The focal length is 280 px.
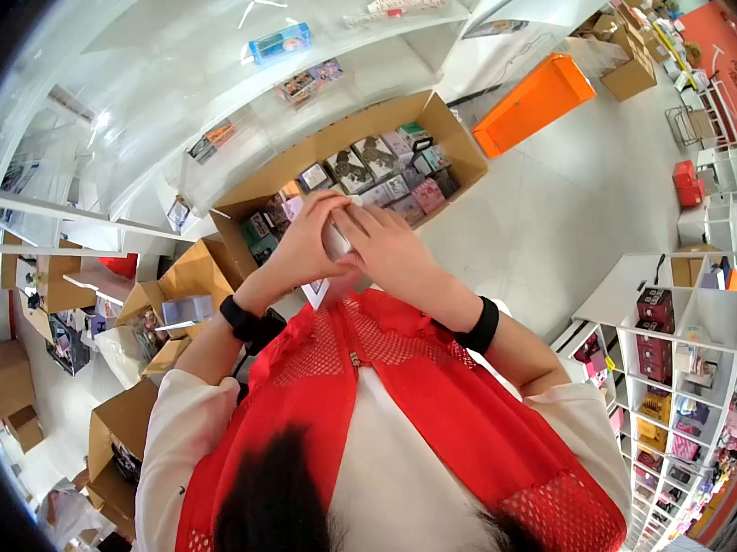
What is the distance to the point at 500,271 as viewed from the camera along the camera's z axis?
1418 mm

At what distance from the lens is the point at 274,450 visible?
0.574 feet

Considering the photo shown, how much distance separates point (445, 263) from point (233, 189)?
104.3 cm

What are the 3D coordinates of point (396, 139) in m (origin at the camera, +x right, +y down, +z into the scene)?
(0.098, -0.512, 0.973)

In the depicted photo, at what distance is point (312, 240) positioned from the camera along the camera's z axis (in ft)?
1.074

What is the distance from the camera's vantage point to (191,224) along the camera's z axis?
2.619 ft

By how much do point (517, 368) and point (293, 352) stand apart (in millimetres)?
298

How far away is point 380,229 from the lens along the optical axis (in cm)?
31.9

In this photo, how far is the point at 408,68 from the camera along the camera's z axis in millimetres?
845

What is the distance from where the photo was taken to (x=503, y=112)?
1089 mm

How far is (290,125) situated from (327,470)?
0.947m

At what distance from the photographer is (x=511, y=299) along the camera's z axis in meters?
1.413

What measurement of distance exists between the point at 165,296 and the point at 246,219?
1.583 feet

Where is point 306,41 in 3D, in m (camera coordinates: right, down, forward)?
(-0.152, -0.522, 0.459)

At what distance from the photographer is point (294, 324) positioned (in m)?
0.417

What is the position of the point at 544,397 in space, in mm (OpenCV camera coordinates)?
(185, 131, 240)
